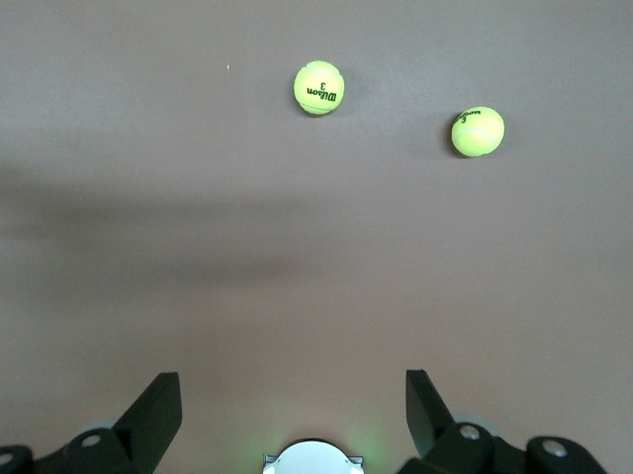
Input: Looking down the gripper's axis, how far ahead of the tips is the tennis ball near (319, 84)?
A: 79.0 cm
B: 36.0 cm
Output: B: 36.0 cm
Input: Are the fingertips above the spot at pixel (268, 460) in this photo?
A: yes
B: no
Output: A: yes
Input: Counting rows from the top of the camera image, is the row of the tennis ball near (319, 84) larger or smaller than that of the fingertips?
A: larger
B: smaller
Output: B: smaller
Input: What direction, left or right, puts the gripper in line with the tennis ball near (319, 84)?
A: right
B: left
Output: A: right
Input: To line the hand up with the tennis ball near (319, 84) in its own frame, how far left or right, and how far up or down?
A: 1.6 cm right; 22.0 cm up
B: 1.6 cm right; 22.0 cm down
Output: A: 1.6 cm right; 22.0 cm up
